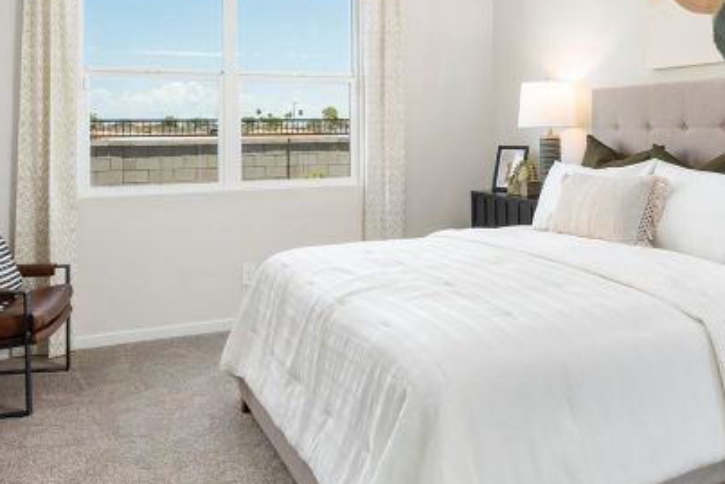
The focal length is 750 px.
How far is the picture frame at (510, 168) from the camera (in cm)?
513.3
